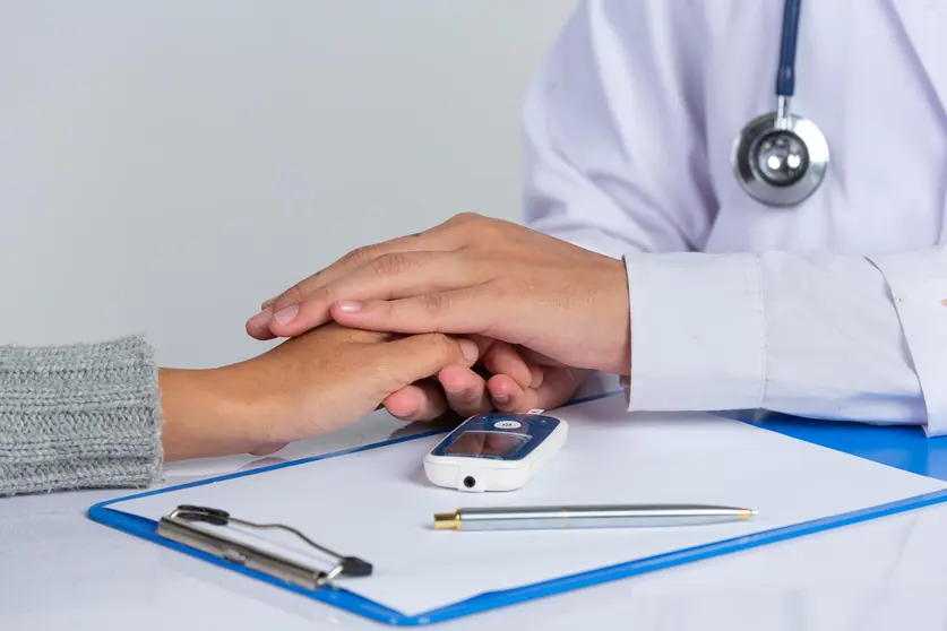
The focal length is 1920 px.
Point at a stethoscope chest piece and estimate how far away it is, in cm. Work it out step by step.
Location: (780, 158)
Opposite edges: (734, 173), (827, 144)
Apparent size = sqrt((827 - 734)^2 + (173 - 144)^2) = 97 px
Actual size: about 5.2 cm
Distance = focal length * actual size / apparent size = 1920 * 5.2 / 97 = 102.9 cm
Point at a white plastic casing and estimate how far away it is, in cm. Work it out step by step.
Location: (493, 467)
Opposite edges: (427, 475), (565, 442)
Apparent size = sqrt((565 - 427)^2 + (475 - 442)^2) = 142 px
Actual size: about 5.8 cm
Distance = focal length * actual size / apparent size = 1920 * 5.8 / 142 = 78.4 cm
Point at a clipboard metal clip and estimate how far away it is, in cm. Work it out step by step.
Location: (255, 554)
Opposite edges: (160, 520), (370, 575)
Apparent size = sqrt((370 - 160)^2 + (575 - 520)^2) = 217 px
Actual size: about 8.1 cm
Distance = focal length * actual size / apparent size = 1920 * 8.1 / 217 = 71.7 cm
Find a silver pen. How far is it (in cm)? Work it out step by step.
Location: (586, 516)
Opposite edges: (435, 520), (754, 513)
Apparent size = sqrt((754 - 435)^2 + (520 - 513)^2) = 319 px
Actual size: about 12.3 cm
Distance = focal length * actual size / apparent size = 1920 * 12.3 / 319 = 74.0 cm
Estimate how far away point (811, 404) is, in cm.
90.6
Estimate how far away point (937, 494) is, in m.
0.783
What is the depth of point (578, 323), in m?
0.891
